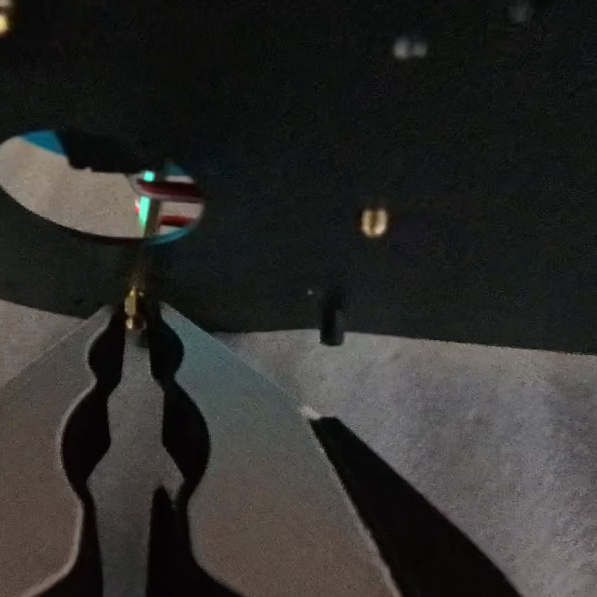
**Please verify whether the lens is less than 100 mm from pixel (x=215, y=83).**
yes

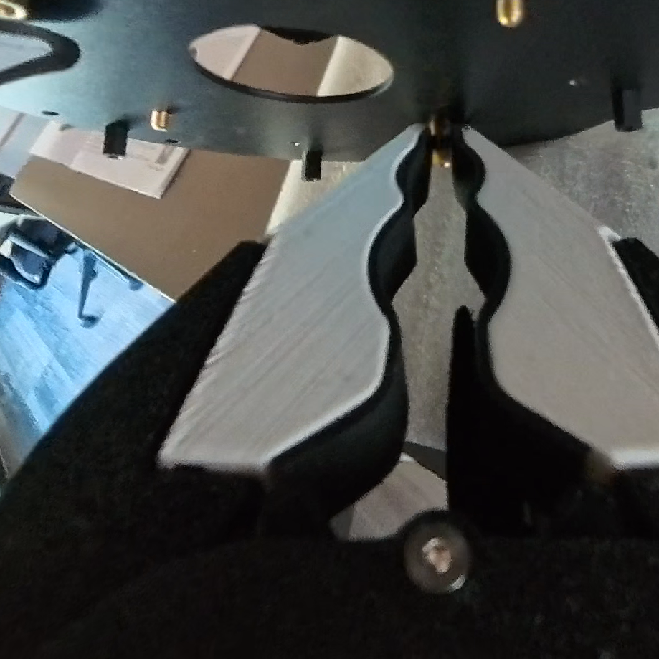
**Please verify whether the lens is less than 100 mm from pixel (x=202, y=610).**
yes

